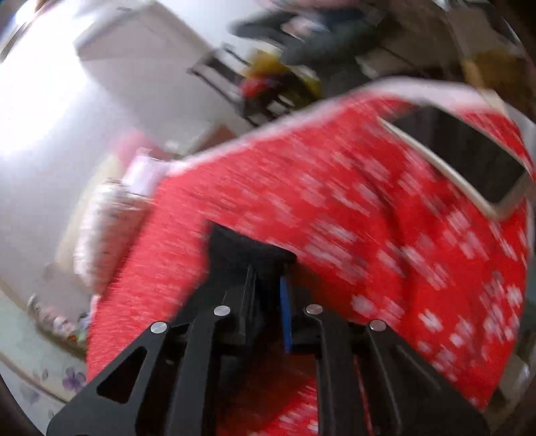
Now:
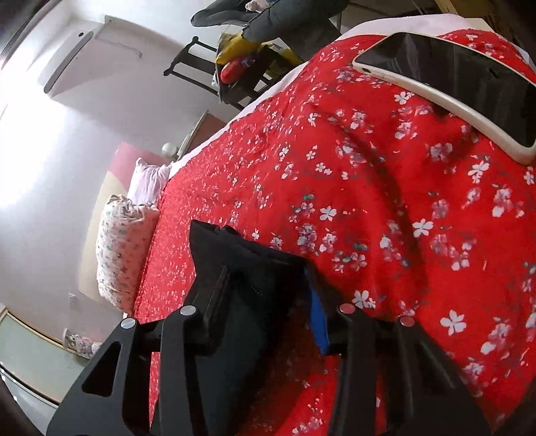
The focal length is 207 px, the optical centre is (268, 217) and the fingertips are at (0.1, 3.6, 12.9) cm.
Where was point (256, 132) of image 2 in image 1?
[278, 154]
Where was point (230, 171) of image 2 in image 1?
[245, 183]
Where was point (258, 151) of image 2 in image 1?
[279, 172]
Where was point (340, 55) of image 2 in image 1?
[369, 108]
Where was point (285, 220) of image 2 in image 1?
[300, 235]
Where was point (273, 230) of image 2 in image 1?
[288, 242]
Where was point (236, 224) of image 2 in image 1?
[246, 231]
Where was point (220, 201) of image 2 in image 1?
[228, 208]
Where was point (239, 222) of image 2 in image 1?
[250, 230]
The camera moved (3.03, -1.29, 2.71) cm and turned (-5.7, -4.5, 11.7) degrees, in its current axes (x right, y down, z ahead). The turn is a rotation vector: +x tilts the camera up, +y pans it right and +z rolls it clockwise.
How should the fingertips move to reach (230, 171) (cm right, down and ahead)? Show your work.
Same point in image 1: (245, 183)
Lens distortion: small
Corrected for the turn = (245, 183) rotated by (5.7, 4.5, -11.7) degrees = (252, 166)
Disparity in x = 252 - 230 = 22 px
Pixels from centre = 252 - 268 = -16 px
Depth = (focal length * move right - pixels from centre * move ahead) / disparity = (207 * 3.03 - (-16) * 2.71) / 22 = (627.21 - (-43.36)) / 22 = 670.57 / 22 = 30.5 cm
Right of the camera: about -5.8 cm
Down from the camera: about -6.9 cm
Offset = (right, down, depth) - fingertips = (-5.8, -6.9, 30.5) - (0.1, 3.6, 12.9) = (-5.9, -10.5, 17.6) cm
Would closing now pinch that exact spot? no
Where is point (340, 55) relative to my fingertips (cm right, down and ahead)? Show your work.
Same point in image 1: (369, 108)
Lens distortion: large, but it mostly cancels out here
Corrected for the turn = (369, 108) rotated by (5.7, 4.5, -11.7) degrees = (368, 53)
Disparity in x = 368 - 340 = 28 px
Pixels from centre = 368 - 268 = 100 px
Depth = (focal length * move right - pixels from centre * move ahead) / disparity = (207 * 3.03 - 100 * 2.71) / 28 = (627.21 - 271) / 28 = 356.21 / 28 = 12.7 cm
Right of the camera: about 6.1 cm
Down from the camera: about -13.6 cm
Offset = (right, down, depth) - fingertips = (6.1, -13.6, 12.7) - (0.1, 3.6, 12.9) = (6.0, -17.2, -0.2) cm
Would closing now pinch that exact spot? no
